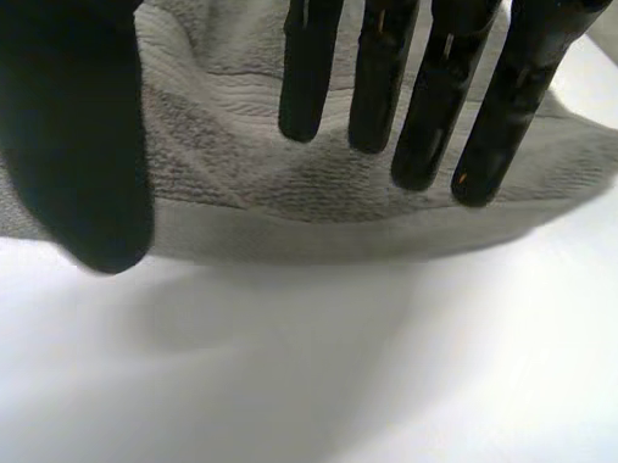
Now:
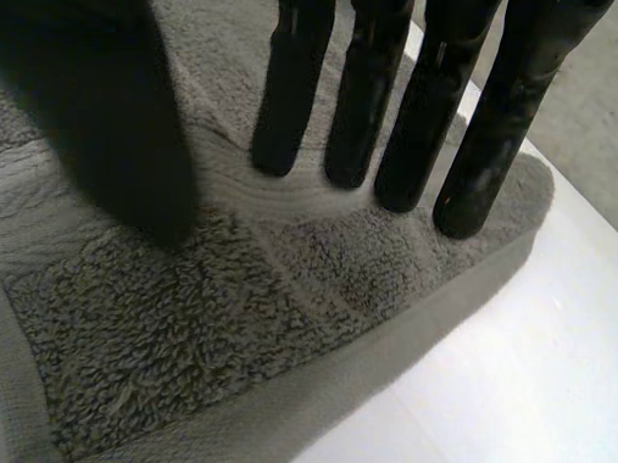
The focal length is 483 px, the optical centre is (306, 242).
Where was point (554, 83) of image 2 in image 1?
out of view
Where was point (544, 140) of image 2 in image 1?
out of view
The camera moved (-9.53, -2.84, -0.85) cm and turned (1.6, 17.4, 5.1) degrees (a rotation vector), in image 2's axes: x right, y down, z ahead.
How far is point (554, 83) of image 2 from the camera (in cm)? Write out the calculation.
Match in image 1: out of view, so can't triangulate
Depth ≈ 58.8 cm
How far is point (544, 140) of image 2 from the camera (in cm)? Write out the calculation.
Match in image 1: out of view, so can't triangulate
Depth ≈ 60.9 cm
